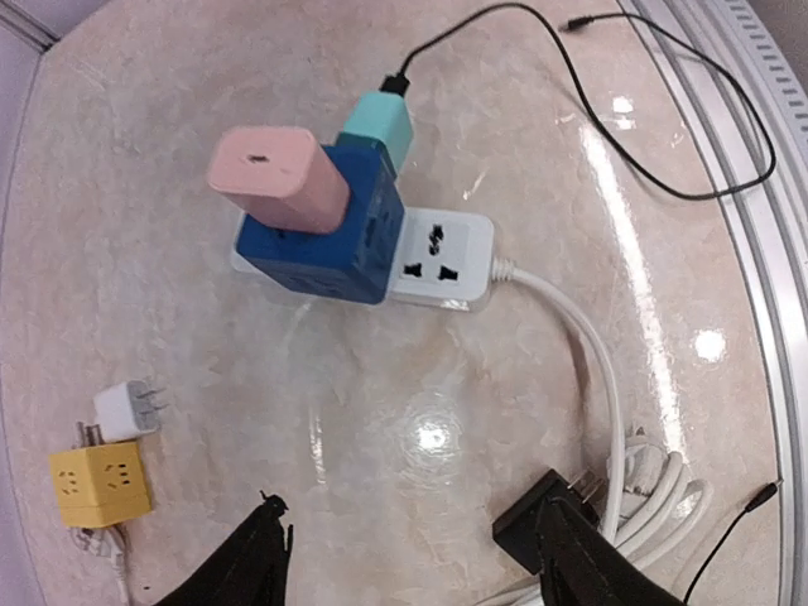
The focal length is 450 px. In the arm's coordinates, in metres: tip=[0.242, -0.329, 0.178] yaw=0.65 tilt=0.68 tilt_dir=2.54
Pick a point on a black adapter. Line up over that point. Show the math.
Black adapter: pixel (514, 527)
Where the gripper would land: (478, 439)
Offset right in the image: about 0.021 m
Offset up in the image: about -0.047 m
Image right, in the arm's axes = (cos(yaw), sin(yaw)) = (cos(0.65), sin(0.65)) = (0.796, 0.605)
Image up, in the arm's axes = (-sin(yaw), cos(yaw)) = (-0.605, 0.796)
Move = offset right * image right + offset up * image up = 0.021 * (0.796, 0.605) + (-0.047) * (-0.605, 0.796) = (0.045, -0.025) m
Goal = tip + move = (0.242, -0.329) + (0.045, -0.025) = (0.287, -0.354) m
Distance to move = sqrt(0.045^2 + (-0.025)^2) = 0.051 m
Lined up already (within 0.02 m)? 0.051 >= 0.02, so no
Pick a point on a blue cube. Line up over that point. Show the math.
Blue cube: pixel (346, 264)
Where the gripper would land: (478, 439)
Offset right in the image: about -0.042 m
Offset up in the image: about 0.082 m
Image right, in the arm's axes = (cos(yaw), sin(yaw)) = (cos(0.65), sin(0.65)) = (0.796, 0.605)
Image up, in the arm's axes = (-sin(yaw), cos(yaw)) = (-0.605, 0.796)
Move = offset right * image right + offset up * image up = -0.042 * (0.796, 0.605) + 0.082 * (-0.605, 0.796) = (-0.083, 0.040) m
Goal = tip + move = (0.242, -0.329) + (-0.083, 0.040) = (0.159, -0.289) m
Distance to move = sqrt((-0.083)^2 + 0.040^2) = 0.092 m
Lined up already (within 0.02 m)? 0.092 >= 0.02, so no
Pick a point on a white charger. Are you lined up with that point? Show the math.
White charger: pixel (128, 415)
Where the gripper would land: (478, 439)
Offset right in the image: about -0.243 m
Offset up in the image: about 0.008 m
Image right, in the arm's axes = (cos(yaw), sin(yaw)) = (cos(0.65), sin(0.65)) = (0.796, 0.605)
Image up, in the arm's axes = (-sin(yaw), cos(yaw)) = (-0.605, 0.796)
Move = offset right * image right + offset up * image up = -0.243 * (0.796, 0.605) + 0.008 * (-0.605, 0.796) = (-0.198, -0.141) m
Goal = tip + move = (0.242, -0.329) + (-0.198, -0.141) = (0.044, -0.470) m
Distance to move = sqrt((-0.198)^2 + (-0.141)^2) = 0.243 m
Lined up (within 0.02 m)? 0.243 >= 0.02, so no
